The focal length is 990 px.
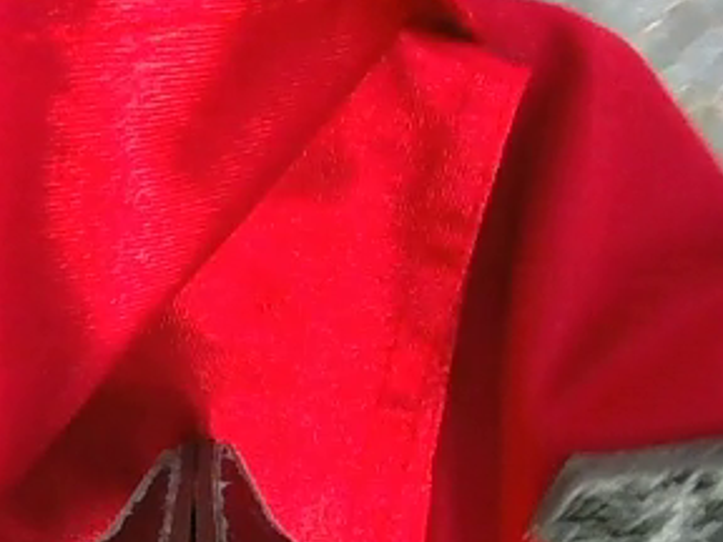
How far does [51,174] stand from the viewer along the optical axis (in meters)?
0.119

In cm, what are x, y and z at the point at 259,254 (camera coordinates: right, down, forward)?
(-1.5, -0.2, 14.3)

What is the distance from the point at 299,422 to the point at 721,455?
0.060m

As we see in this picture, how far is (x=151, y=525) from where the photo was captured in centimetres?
10.4

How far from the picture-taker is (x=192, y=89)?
12.6cm

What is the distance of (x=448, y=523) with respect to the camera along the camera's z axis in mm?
165

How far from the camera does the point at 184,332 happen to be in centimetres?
14.0

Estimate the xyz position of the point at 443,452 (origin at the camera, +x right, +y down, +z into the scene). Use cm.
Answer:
(1.3, 3.0, 16.3)

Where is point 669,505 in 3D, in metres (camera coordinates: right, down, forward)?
(0.037, 0.029, 0.125)

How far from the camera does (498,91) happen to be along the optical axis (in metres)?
0.149

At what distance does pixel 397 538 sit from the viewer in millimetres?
167

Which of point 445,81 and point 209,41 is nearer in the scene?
point 209,41

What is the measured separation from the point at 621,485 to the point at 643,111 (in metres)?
0.054

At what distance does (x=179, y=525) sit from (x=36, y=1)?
6.4cm

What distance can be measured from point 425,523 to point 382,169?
61 mm

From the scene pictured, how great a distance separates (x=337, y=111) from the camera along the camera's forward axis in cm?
14.1

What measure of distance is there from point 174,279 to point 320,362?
1.20 inches

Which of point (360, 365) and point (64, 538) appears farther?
point (360, 365)

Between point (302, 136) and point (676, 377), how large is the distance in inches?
2.40

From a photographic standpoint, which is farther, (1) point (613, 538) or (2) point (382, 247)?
(2) point (382, 247)

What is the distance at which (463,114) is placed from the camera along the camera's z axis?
150mm
